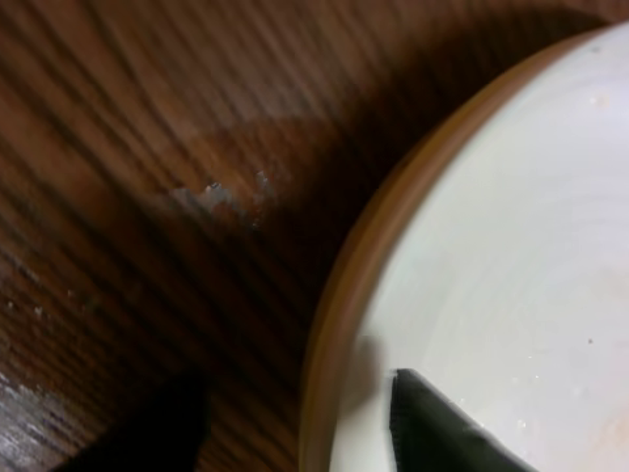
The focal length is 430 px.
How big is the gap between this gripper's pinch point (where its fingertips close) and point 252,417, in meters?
0.022

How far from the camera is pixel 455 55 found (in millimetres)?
111

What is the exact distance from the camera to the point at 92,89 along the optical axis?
0.081 meters

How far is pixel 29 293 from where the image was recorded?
0.273 ft

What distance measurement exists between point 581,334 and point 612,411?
38mm

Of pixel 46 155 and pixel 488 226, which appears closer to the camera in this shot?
pixel 46 155

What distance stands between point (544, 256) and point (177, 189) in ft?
0.345

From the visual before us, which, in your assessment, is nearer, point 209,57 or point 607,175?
point 209,57

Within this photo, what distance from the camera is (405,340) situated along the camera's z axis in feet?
0.370

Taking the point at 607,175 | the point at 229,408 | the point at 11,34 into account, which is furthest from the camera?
the point at 607,175

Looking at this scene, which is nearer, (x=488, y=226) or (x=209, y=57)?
(x=209, y=57)

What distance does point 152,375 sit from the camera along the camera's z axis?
0.316 ft

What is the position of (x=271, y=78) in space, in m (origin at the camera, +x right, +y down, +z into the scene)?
(-0.010, -0.035, 0.094)

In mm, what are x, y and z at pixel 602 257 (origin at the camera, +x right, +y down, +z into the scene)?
(90, 7, 137)

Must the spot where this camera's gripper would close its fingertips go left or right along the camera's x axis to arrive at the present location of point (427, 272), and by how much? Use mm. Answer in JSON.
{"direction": "right", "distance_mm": 34}

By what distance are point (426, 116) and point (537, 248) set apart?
0.171 ft

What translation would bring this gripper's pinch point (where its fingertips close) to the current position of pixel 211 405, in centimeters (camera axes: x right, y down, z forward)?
(-2.1, 0.8, 0.9)

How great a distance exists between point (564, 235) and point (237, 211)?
97 millimetres

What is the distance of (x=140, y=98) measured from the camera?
8.4 cm

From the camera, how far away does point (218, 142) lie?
92 millimetres

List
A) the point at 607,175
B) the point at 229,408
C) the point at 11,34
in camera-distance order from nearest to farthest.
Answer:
the point at 11,34 → the point at 229,408 → the point at 607,175

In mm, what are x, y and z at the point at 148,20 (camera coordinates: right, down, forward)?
(-33, -42, 82)

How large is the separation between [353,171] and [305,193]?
13 millimetres

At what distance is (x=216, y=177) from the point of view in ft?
0.306

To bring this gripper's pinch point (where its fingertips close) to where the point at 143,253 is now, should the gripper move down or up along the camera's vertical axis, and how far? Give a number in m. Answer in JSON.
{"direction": "up", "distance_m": 0.030}

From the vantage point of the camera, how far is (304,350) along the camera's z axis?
0.110 m
